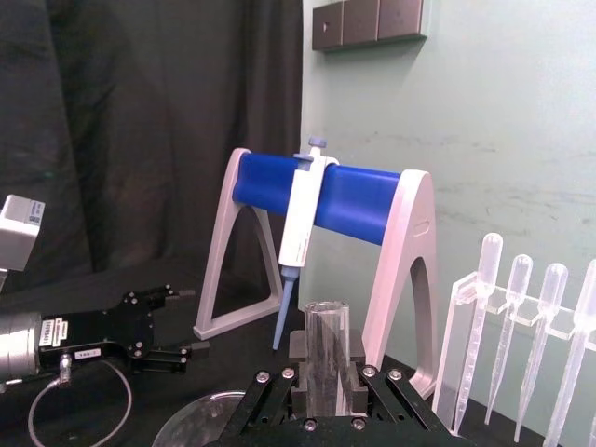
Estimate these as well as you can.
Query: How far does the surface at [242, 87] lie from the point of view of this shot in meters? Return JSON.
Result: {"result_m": 0.832}
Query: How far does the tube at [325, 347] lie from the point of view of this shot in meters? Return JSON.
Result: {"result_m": 0.140}
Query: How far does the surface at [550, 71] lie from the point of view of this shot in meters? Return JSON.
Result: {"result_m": 0.558}
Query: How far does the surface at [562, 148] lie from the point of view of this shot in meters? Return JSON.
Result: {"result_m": 0.567}
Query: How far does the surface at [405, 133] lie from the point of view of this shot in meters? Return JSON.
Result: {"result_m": 0.749}
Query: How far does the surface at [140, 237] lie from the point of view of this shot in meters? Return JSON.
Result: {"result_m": 0.797}
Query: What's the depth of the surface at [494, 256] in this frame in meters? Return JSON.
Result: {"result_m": 0.290}
